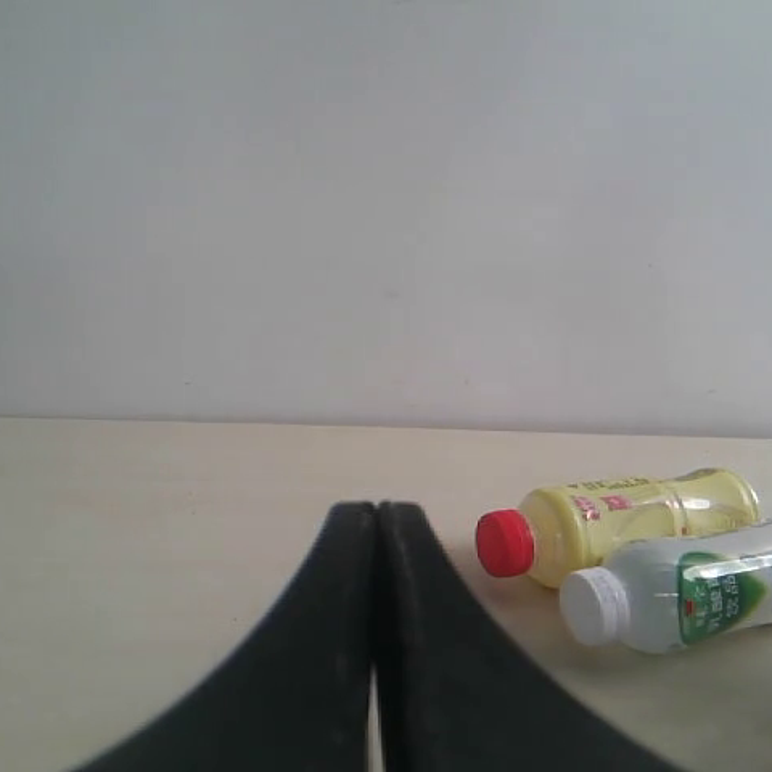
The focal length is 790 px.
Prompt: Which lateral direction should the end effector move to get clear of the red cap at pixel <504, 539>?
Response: left

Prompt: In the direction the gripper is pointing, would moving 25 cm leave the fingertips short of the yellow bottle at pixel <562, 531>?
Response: yes

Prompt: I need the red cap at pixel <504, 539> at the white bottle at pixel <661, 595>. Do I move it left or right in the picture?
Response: right

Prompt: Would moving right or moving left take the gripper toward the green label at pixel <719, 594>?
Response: right

